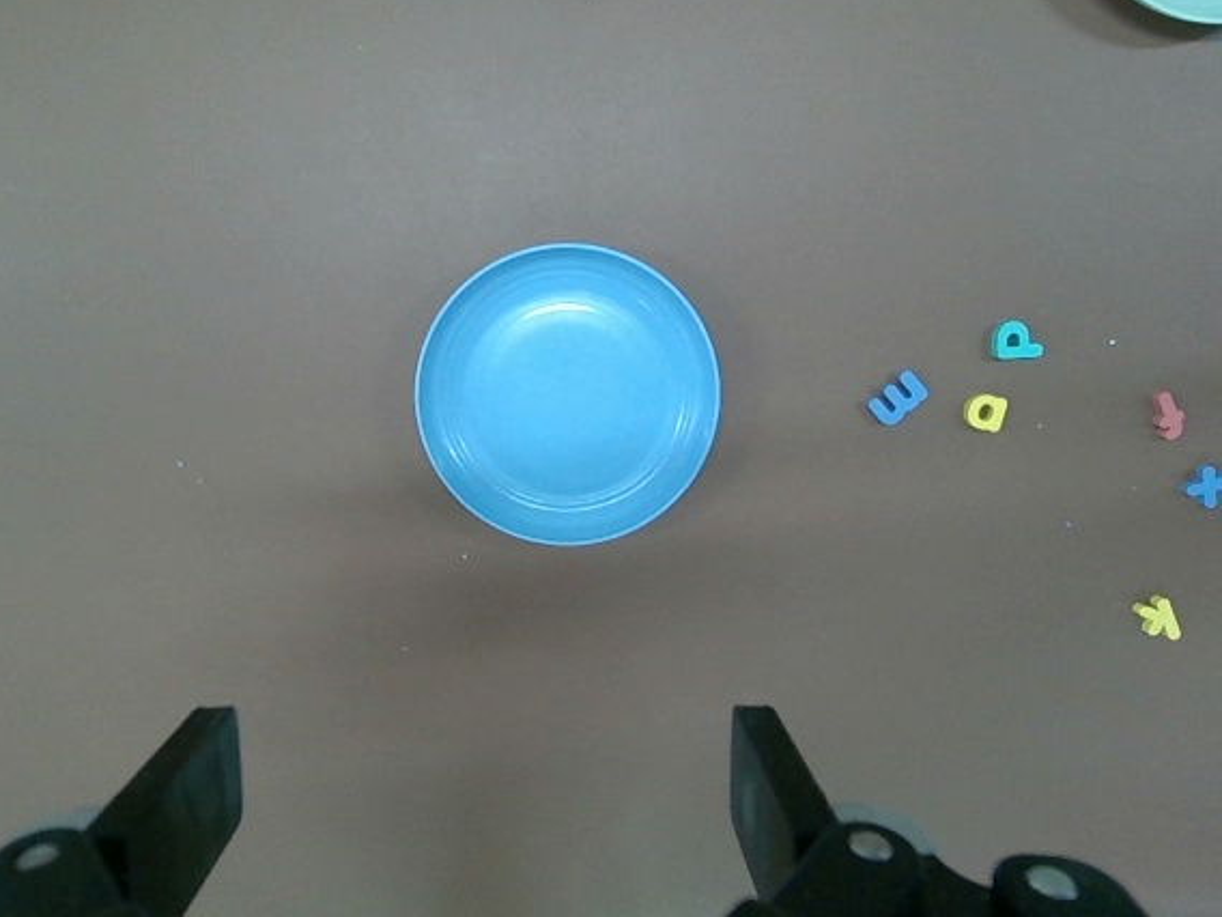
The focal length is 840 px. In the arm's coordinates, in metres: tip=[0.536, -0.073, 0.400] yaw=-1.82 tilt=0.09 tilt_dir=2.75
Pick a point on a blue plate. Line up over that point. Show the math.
Blue plate: at (569, 373)
Where the gripper would land: (533, 394)
Gap right in the image ≈ 0.024 m
Gap up in the image ≈ 0.013 m
Image right, in the arm's axes = (cos(yaw), sin(yaw)) = (cos(-1.82), sin(-1.82)) = (-0.247, -0.969)
Image up, in the arm's axes = (-sin(yaw), cos(yaw)) = (0.969, -0.247)
Move = gap right * image right + gap up * image up = 0.024 * (-0.247, -0.969) + 0.013 * (0.969, -0.247) = (0.007, -0.026) m
Target = tip + move = (0.536, -0.073) + (0.007, -0.026) = (0.543, -0.099) m
Length of the move = sqrt(0.007^2 + (-0.026)^2) = 0.027 m
Already lined up (within 0.02 m)? 0.027 >= 0.02, so no
